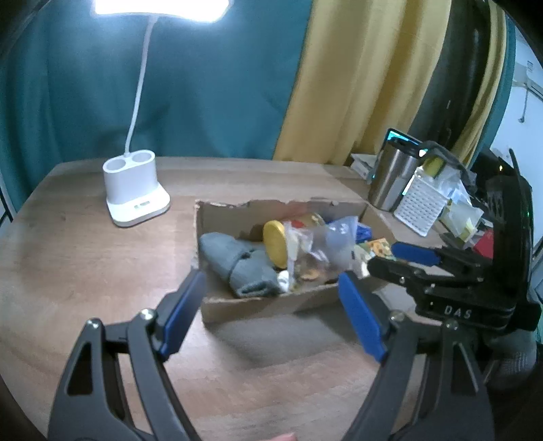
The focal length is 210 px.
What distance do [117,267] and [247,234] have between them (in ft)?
0.584

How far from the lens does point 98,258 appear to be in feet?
0.645

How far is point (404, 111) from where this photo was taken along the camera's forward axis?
18.53 inches

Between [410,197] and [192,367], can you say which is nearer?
[192,367]

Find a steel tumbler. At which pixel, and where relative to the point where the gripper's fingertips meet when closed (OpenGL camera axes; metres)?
(392, 178), offset (0.261, 0.123, -0.255)

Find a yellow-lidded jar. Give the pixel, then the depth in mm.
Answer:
(277, 243), 227 mm

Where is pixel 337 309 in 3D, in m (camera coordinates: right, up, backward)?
(0.081, -0.110, -0.227)

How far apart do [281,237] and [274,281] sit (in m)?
0.069

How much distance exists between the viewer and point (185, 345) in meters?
0.160

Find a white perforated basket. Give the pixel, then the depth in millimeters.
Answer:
(423, 204), 359 millimeters

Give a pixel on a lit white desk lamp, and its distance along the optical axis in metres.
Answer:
(134, 190), 0.268 metres

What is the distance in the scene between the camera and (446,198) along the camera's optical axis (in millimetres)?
316

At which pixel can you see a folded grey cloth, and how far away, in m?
(238,262), 0.189 m

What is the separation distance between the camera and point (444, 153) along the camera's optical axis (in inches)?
12.36

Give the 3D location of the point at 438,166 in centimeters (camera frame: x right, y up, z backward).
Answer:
(36.5, 11.5, -33.0)

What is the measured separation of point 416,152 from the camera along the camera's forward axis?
34.2cm

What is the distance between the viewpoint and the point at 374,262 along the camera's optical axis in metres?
0.160

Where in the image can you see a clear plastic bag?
[319,248]

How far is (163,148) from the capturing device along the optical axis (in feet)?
1.352

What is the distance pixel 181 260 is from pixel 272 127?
0.364m

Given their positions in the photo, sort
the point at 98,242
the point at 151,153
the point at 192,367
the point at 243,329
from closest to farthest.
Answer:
the point at 192,367, the point at 243,329, the point at 98,242, the point at 151,153

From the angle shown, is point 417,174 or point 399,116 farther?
point 399,116

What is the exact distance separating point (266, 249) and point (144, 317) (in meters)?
0.195
